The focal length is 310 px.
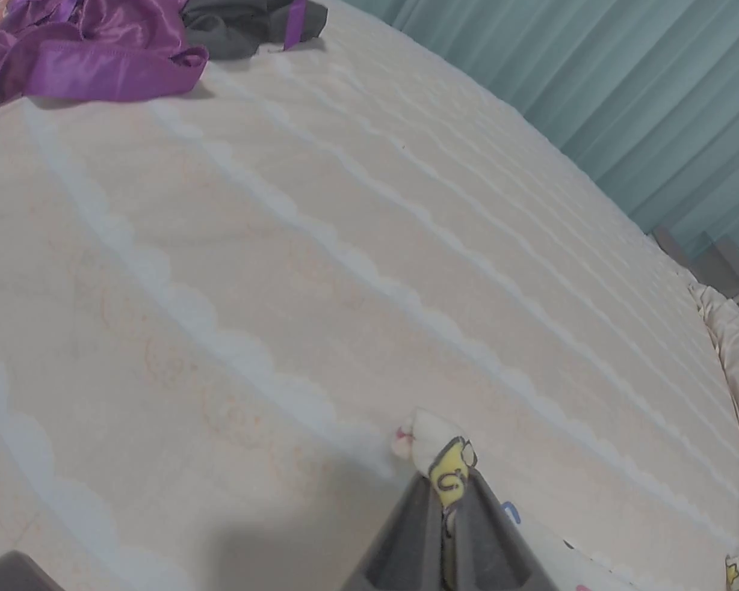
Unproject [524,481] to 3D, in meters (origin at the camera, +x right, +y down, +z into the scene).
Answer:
(0.070, 0.090, 0.121)

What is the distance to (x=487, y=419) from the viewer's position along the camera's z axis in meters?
0.136

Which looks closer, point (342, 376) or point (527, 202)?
point (342, 376)

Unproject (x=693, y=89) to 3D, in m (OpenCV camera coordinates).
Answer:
(1.088, -0.782, 0.596)

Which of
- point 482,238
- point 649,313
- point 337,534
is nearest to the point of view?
point 337,534

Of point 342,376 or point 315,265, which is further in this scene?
point 315,265

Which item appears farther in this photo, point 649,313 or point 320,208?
point 649,313

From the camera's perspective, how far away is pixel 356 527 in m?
0.092

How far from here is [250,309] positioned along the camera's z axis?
0.129m

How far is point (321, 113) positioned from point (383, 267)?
173mm

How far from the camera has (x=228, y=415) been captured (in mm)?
102

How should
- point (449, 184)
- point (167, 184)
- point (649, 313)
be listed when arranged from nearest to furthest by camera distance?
point (167, 184) < point (449, 184) < point (649, 313)

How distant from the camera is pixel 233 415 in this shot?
103 millimetres

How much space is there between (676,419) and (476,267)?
0.271 metres

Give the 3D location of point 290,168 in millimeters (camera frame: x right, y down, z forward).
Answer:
(-52, -80, 194)

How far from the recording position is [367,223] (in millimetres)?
190

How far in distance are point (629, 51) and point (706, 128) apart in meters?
0.419

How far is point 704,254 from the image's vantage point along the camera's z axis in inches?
33.55

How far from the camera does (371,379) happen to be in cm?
13.0

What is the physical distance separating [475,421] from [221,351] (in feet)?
0.370

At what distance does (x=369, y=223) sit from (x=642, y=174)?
4.332 ft

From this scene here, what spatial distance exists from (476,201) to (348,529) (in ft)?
0.884

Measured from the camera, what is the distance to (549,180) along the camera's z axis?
468 mm
